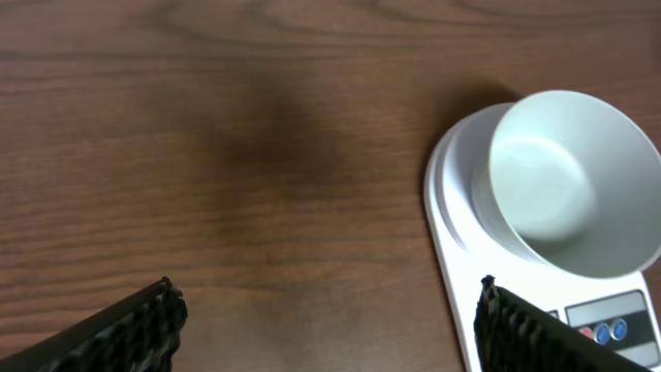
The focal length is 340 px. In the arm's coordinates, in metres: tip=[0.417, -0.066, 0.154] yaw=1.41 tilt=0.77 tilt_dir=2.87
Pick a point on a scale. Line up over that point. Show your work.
Scale: pixel (604, 308)
Going straight down, the gripper lands at: (307, 297)
Error right in the picture ≈ 0.221 m
Error up in the picture ≈ -0.008 m
Picture right, in the arm's axes = (cos(yaw), sin(yaw)) = (cos(1.41), sin(1.41)) = (0.160, 0.987)
Picture up, in the arm's axes = (-sin(yaw), cos(yaw)) = (-0.987, 0.160)
Move = error right * picture right + error up * picture up = 0.221 * (0.160, 0.987) + (-0.008) * (-0.987, 0.160) = (0.043, 0.217) m
Target = tip + move = (0.417, -0.066) + (0.043, 0.217) = (0.460, 0.151) m
Length of the move = sqrt(0.043^2 + 0.217^2) = 0.221 m
Already lined up (within 0.02 m)? 0.221 >= 0.02, so no
